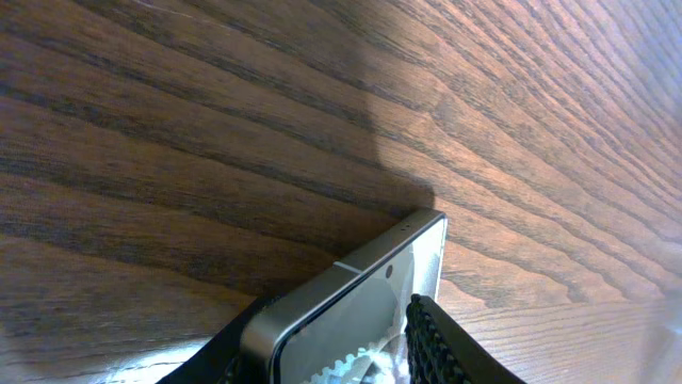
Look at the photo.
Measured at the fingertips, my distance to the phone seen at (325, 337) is 2.1 centimeters.
